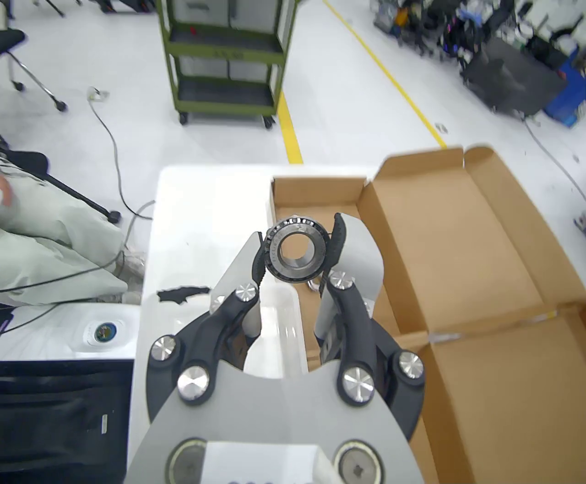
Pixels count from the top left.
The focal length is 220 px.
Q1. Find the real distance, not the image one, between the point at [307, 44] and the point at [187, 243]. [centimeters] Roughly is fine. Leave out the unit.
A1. 286

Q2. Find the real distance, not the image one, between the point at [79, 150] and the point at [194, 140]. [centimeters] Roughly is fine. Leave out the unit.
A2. 62

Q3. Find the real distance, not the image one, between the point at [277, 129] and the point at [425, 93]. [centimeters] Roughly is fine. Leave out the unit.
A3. 197

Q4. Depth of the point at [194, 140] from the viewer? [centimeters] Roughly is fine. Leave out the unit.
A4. 135

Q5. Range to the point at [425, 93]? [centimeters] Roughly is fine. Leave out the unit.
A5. 232

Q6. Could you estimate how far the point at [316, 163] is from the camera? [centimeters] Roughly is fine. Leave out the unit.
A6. 142

